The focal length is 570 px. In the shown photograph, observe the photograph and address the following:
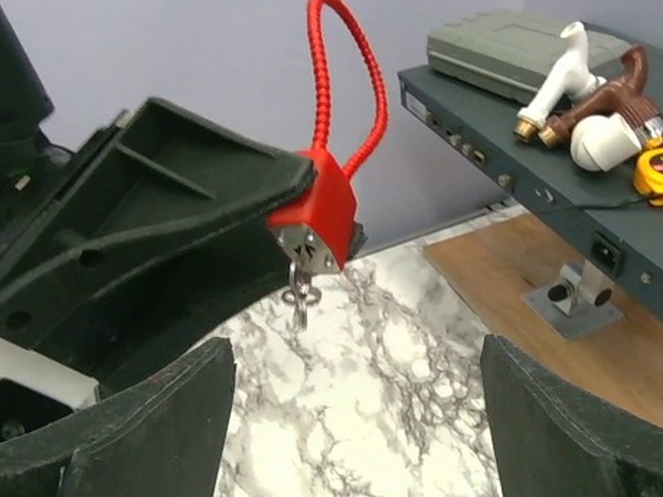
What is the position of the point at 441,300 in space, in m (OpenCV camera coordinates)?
(0.161, 0.076, 0.811)

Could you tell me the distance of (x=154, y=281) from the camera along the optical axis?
243mm

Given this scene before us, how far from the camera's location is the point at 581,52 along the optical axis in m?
0.49

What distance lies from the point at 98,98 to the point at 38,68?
0.07 m

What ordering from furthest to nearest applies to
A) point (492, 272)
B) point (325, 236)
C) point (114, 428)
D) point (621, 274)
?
point (492, 272), point (621, 274), point (325, 236), point (114, 428)

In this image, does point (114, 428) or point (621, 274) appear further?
point (621, 274)

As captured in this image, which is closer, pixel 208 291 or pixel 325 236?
pixel 325 236

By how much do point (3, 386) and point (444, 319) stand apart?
62.4 centimetres

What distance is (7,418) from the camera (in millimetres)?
223

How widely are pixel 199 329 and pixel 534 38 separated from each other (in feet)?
1.67

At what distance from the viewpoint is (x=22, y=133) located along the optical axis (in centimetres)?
26.3

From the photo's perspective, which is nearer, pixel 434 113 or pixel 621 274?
pixel 621 274

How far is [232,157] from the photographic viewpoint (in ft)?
0.67

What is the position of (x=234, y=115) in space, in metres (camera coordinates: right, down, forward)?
(-0.127, -0.174, 0.768)

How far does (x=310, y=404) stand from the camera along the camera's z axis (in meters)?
0.69

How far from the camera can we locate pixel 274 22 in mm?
725

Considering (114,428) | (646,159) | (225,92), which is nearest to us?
(114,428)

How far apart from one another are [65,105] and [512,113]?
503mm

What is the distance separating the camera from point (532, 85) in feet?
1.78

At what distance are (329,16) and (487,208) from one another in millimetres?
456

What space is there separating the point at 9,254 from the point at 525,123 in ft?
1.40

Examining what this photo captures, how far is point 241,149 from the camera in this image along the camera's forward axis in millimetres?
202

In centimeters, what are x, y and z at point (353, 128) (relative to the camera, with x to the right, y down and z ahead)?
(3.4, -17.6, 84.8)
